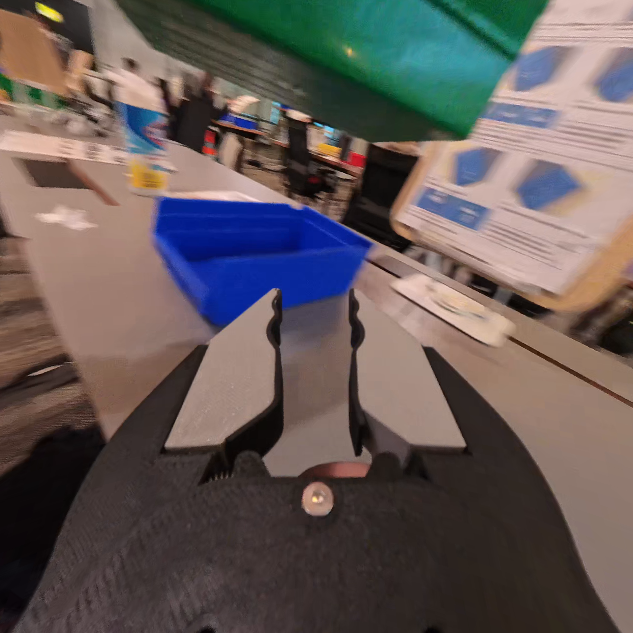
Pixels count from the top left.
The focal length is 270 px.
1. For the spot at <301, 139> and the spot at <102, 350>, which is farther from the camera?
The spot at <301, 139>
2. Next, the distance between the spot at <217, 406> and the spot at <301, 139>.
122.2 inches
3. Depth-wise, the spot at <9, 353> or the spot at <217, 406>: which comes first?
The spot at <217, 406>
4. how far is the spot at <9, 353> from the spot at <102, 350> in real life
51.2 inches
